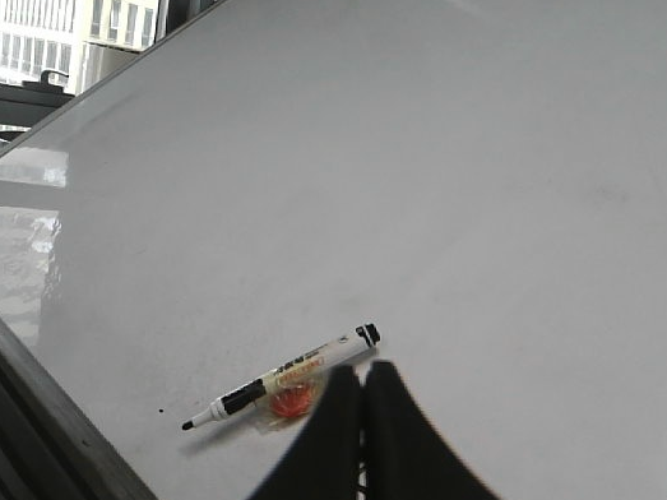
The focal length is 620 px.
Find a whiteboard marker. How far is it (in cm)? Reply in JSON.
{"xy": [364, 337], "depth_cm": 42.4}
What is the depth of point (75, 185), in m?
0.77
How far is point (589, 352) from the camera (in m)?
0.36
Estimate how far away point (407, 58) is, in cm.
68.4
